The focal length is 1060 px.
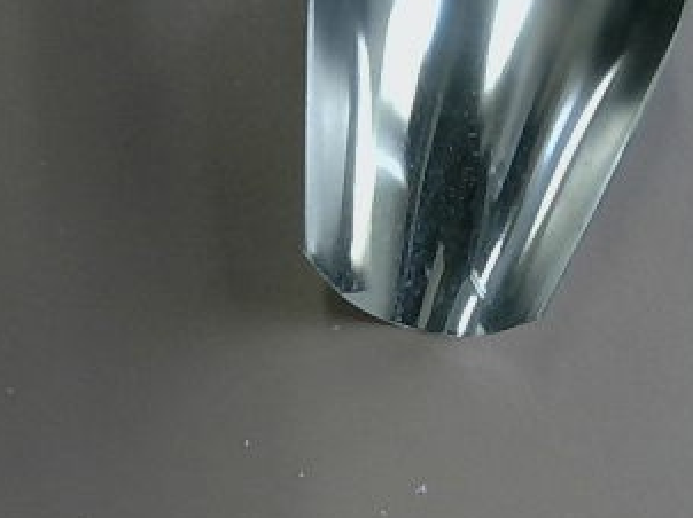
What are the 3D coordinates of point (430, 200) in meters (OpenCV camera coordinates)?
(0.024, -0.016, 0.299)

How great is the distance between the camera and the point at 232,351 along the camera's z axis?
31.7cm

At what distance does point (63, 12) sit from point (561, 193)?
15.7cm

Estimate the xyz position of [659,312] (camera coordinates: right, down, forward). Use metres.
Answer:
(0.092, 0.016, 0.306)

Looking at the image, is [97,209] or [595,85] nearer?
[595,85]

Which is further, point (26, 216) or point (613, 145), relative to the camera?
point (26, 216)

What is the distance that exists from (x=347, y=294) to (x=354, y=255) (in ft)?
0.036

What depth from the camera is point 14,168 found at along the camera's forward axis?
32.7cm

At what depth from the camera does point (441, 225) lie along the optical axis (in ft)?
0.982

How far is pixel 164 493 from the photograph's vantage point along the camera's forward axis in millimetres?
316

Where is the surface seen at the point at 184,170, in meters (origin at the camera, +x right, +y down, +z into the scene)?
(-0.047, -0.026, 0.323)

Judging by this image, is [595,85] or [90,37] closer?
[595,85]

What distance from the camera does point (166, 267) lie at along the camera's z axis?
321 millimetres

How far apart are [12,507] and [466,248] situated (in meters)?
0.156

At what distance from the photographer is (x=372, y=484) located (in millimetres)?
311

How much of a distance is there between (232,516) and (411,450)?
0.057 meters

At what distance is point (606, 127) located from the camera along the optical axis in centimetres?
28.9

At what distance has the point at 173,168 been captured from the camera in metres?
0.323

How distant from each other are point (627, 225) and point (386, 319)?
3.00 inches

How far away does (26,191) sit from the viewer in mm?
326

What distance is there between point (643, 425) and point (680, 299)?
39mm
